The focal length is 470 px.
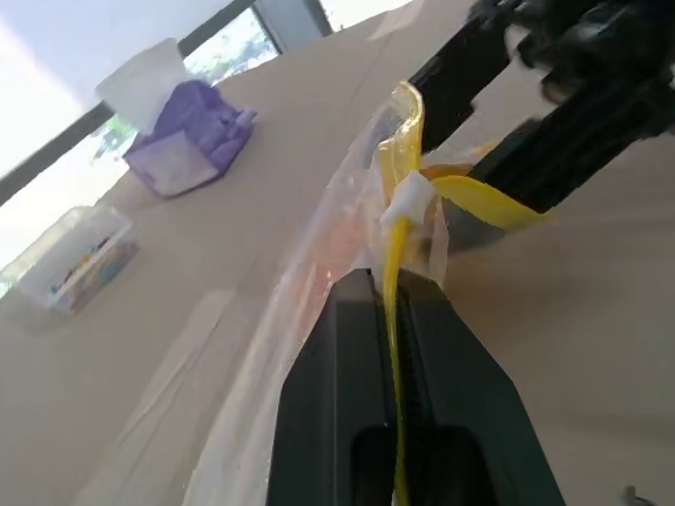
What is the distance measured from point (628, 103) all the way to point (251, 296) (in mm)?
217

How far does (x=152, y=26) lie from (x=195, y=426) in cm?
86.0

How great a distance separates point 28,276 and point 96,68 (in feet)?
1.66

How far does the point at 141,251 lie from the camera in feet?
1.40

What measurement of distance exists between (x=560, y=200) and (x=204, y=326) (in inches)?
8.41

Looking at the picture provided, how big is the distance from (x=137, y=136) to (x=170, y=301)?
209mm

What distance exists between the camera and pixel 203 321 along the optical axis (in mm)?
294

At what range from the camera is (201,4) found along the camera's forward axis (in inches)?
37.37

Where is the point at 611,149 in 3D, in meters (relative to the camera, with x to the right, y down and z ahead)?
(0.087, -0.033, 0.146)

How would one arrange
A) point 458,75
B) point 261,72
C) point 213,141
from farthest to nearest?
point 261,72
point 213,141
point 458,75

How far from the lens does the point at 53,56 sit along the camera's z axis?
0.73 m

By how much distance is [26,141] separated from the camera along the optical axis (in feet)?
2.32

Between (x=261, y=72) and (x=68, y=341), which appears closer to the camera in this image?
(x=68, y=341)

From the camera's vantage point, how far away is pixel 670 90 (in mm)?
136

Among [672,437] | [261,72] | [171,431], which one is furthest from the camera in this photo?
[261,72]

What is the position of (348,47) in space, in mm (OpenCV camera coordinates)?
(13, -261, 582)

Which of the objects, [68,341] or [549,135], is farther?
[68,341]

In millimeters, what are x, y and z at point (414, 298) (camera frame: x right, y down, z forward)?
(13, 8, 77)

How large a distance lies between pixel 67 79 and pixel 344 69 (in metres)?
0.51

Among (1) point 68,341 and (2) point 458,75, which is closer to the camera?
(2) point 458,75

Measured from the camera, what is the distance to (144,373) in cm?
28.2

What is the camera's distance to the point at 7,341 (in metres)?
0.42

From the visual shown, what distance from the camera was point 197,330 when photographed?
0.29 m
